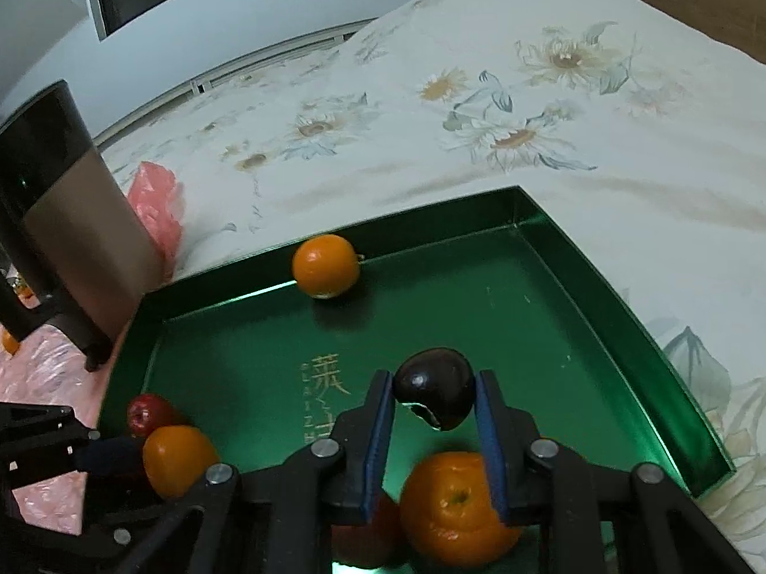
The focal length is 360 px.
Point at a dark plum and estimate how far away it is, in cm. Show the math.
Location: (435, 385)
Endpoints: (416, 414), (462, 353)
Apparent span = sqrt((462 - 416)^2 + (414 - 353)^2) = 76 px
Real span ≈ 2.5 cm
Distance = focal length * real span / apparent span = 360 * 2.5 / 76 = 11.8 cm
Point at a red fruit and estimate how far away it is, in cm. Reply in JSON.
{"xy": [365, 533], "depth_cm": 9.6}
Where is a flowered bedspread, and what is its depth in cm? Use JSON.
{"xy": [560, 131], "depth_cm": 33.2}
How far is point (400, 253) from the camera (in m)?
0.246
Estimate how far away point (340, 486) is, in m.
0.068
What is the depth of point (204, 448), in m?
0.113
